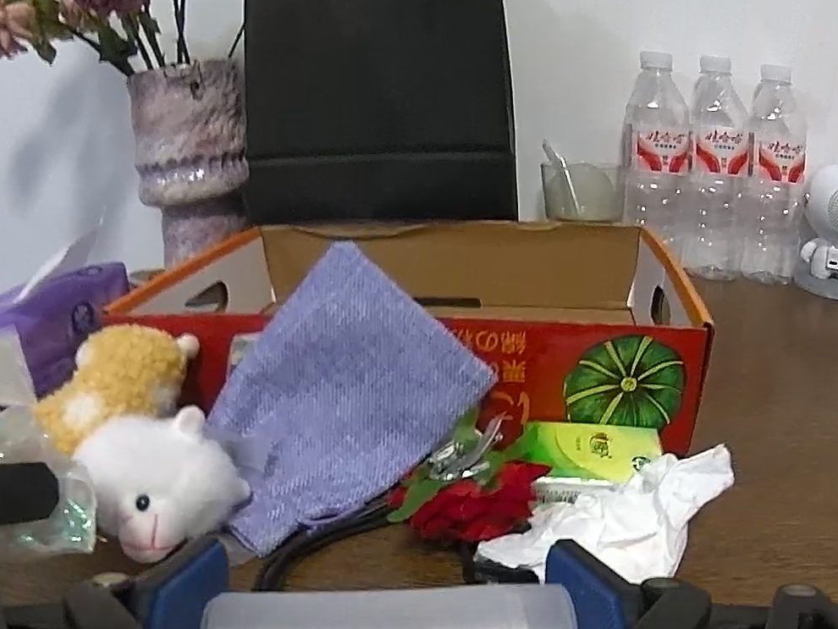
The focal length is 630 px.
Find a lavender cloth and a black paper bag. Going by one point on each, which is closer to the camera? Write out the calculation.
Lavender cloth: pixel (354, 383), depth ≈ 29.5 cm
Black paper bag: pixel (377, 100), depth ≈ 53.0 cm
Compare the depths: 29.5 < 53.0
Closer to the camera: lavender cloth
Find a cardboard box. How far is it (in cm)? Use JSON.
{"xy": [589, 326], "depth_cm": 27.4}
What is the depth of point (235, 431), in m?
0.299
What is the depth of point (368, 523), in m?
0.269
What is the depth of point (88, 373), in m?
0.284
